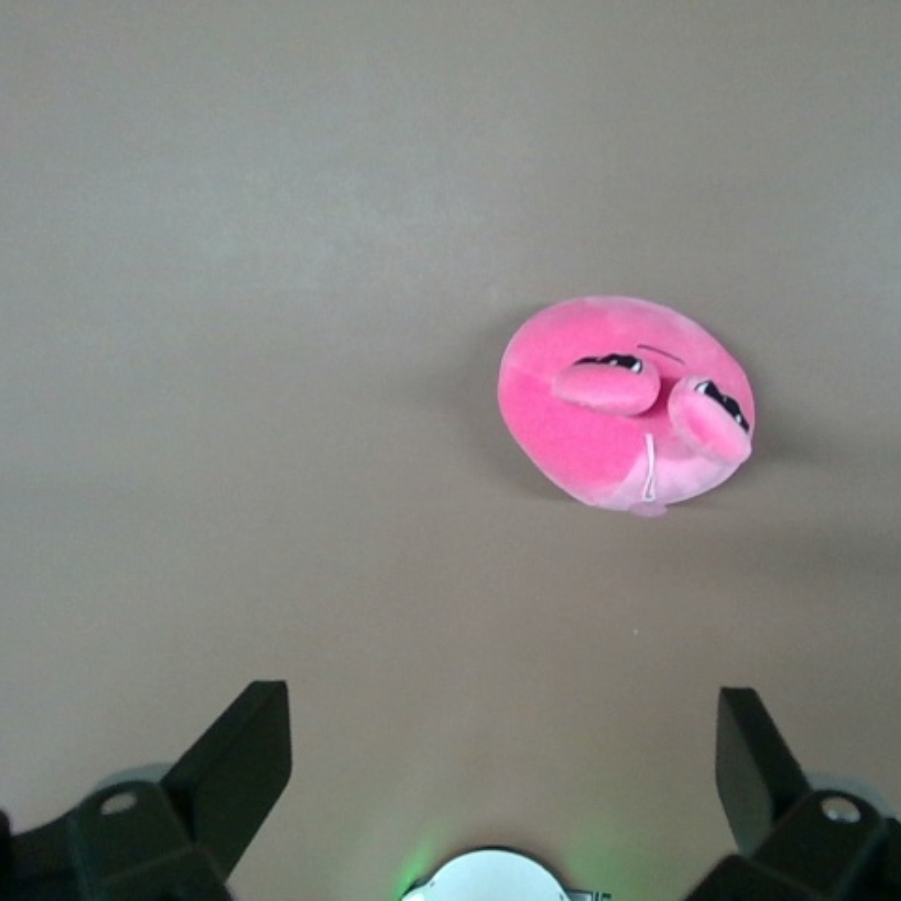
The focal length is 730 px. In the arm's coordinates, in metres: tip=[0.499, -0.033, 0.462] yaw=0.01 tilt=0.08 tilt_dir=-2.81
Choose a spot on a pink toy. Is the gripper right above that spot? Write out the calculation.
Pink toy: at (626, 402)
Going straight down, the gripper lands at: (575, 488)
Offset right in the picture: about 0.034 m
Offset up in the picture: about 0.064 m
Picture right, in the arm's axes = (cos(yaw), sin(yaw)) = (cos(0.01), sin(0.01)) = (1.000, 0.010)
Picture up, in the arm's axes = (-sin(yaw), cos(yaw)) = (-0.010, 1.000)
Move = offset right * picture right + offset up * picture up = 0.034 * (1.000, 0.010) + 0.064 * (-0.010, 1.000) = (0.033, 0.064) m
New position = tip + move = (0.499, -0.033) + (0.033, 0.064) = (0.532, 0.031) m
Distance to move = sqrt(0.033^2 + 0.064^2) = 0.072 m
Lined up (within 0.02 m)? 0.072 >= 0.02, so no
